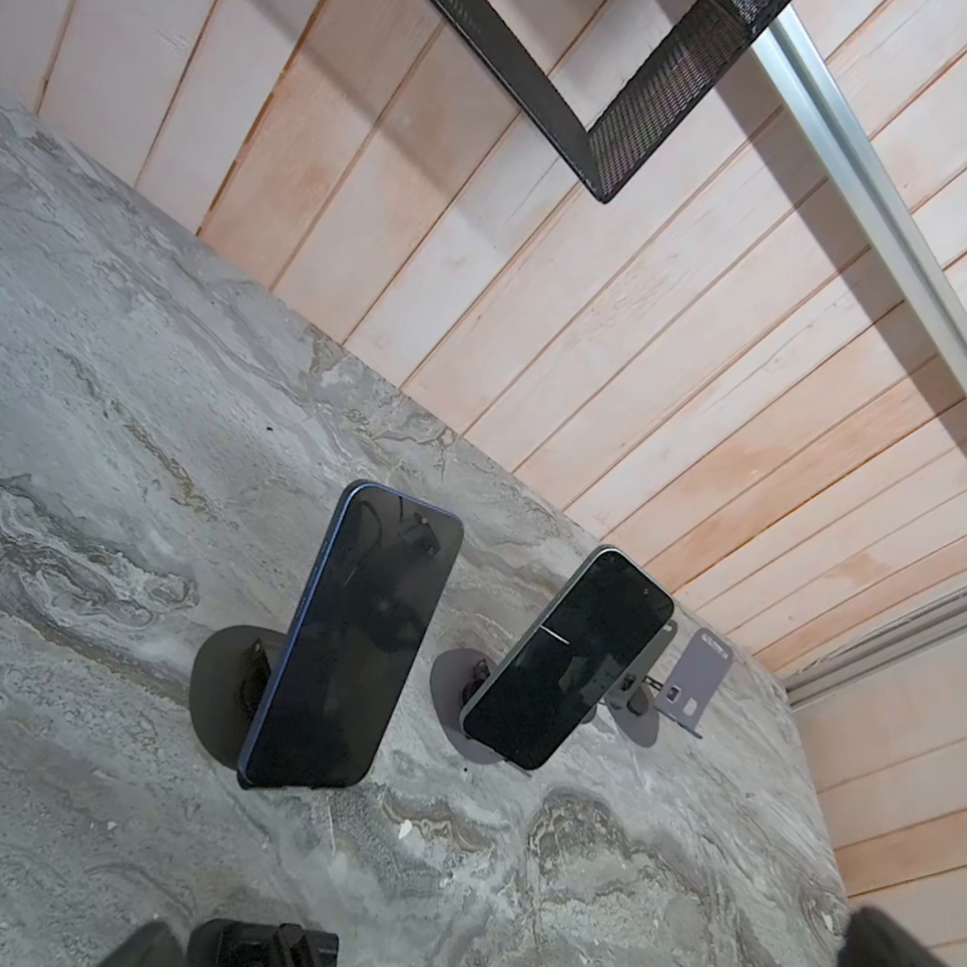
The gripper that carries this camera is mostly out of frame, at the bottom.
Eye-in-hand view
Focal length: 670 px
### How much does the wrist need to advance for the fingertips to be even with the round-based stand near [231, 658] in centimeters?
24.3 centimeters

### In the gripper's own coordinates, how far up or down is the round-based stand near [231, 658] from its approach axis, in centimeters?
down 12.2 centimeters

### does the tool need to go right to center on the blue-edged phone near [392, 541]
no

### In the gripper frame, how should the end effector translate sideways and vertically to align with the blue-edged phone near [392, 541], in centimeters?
left 5.6 centimeters, down 4.6 centimeters

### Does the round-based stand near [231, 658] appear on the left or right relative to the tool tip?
left

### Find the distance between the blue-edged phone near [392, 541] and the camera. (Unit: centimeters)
31.4 centimeters

